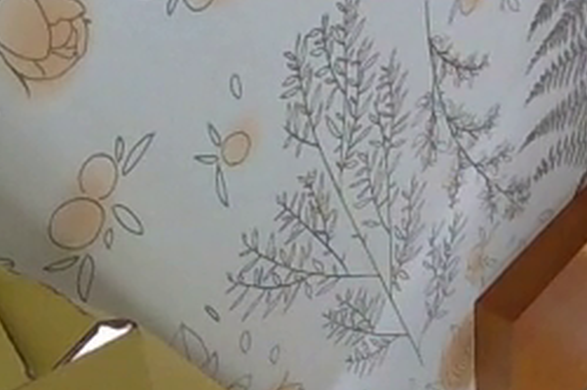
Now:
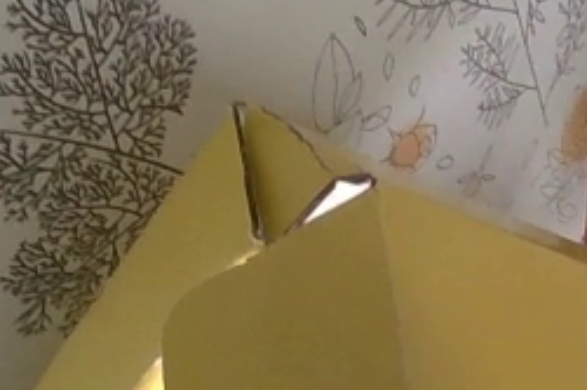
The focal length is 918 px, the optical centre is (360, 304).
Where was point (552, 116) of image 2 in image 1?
[428, 355]
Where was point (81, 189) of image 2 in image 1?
out of view
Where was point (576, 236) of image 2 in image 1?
out of view
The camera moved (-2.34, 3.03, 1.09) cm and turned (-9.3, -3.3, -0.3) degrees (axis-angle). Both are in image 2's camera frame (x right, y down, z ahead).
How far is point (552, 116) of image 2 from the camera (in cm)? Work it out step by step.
Same point in image 1: (428, 355)
Lens distortion: small
Without the rotation = (428, 355) rotated by (9.3, 3.3, 0.3) degrees = (482, 206)
Parallax in y = 206 - 116 = 90 px
Pixels from centre = 206 - 304 = -98 px
Depth = (focal length * move down - pixels from centre * move ahead) / parallax = (918 * 3.03 - (-98) * 1.09) / 90 = (2781.54 - (-106.82)) / 90 = 2888.36 / 90 = 32.1 cm
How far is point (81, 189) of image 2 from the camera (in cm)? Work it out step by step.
Same point in image 1: out of view, so can't triangulate
Estimated depth ~ 17.5 cm
